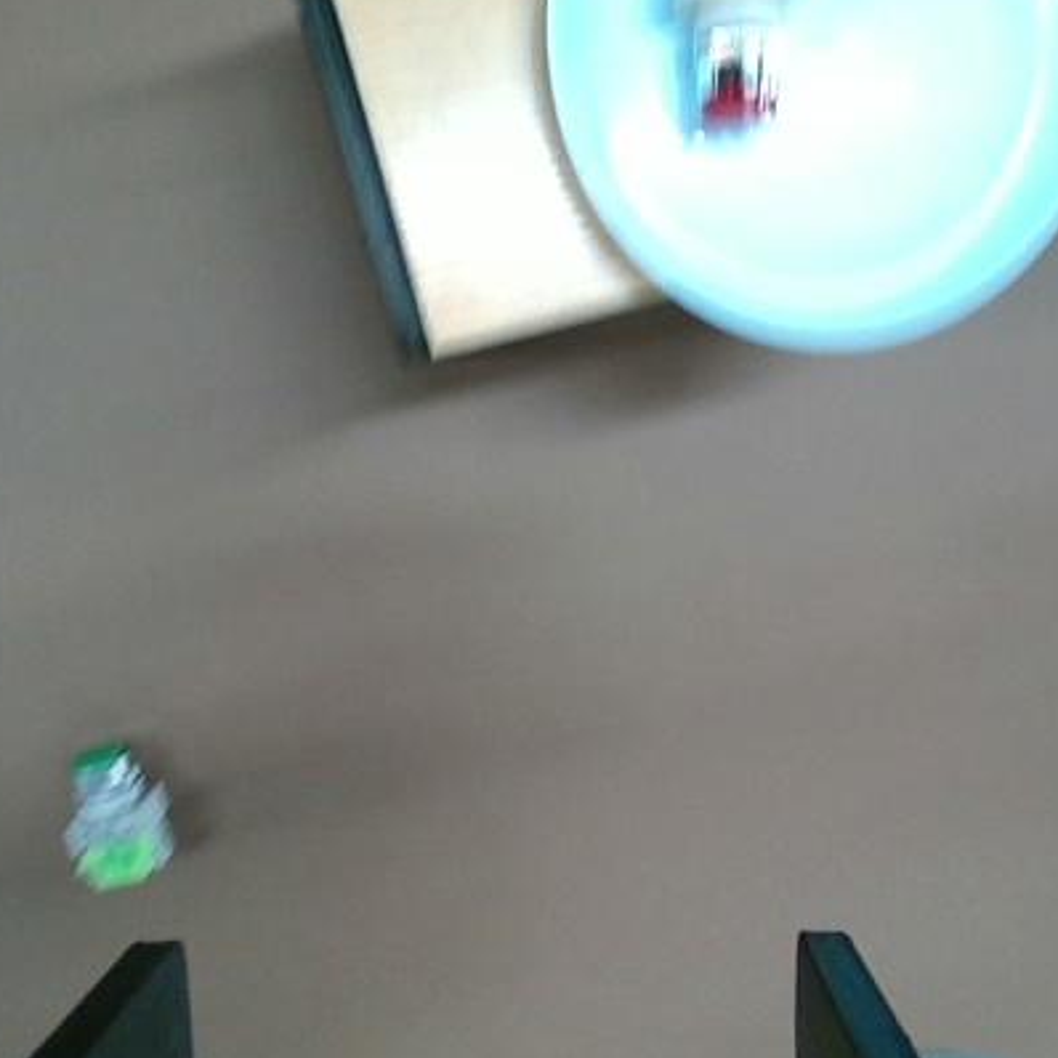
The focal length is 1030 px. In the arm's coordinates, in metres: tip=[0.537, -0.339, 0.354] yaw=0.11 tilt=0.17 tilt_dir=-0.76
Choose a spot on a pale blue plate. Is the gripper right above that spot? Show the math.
Pale blue plate: at (931, 147)
Spot straight below the gripper: (461, 537)
Offset right in the picture ~ 0.160 m
Offset up in the picture ~ 0.156 m
Picture right, in the arm's axes = (cos(yaw), sin(yaw)) = (cos(0.11), sin(0.11)) = (0.994, 0.110)
Picture up, in the arm's axes = (-sin(yaw), cos(yaw)) = (-0.110, 0.994)
Move = offset right * picture right + offset up * picture up = 0.160 * (0.994, 0.110) + 0.156 * (-0.110, 0.994) = (0.142, 0.173) m
New position = tip + move = (0.537, -0.339) + (0.142, 0.173) = (0.679, -0.166) m
Distance to move = sqrt(0.142**2 + 0.173**2) = 0.224 m
Lined up (within 0.02 m)? 0.224 >= 0.02, so no
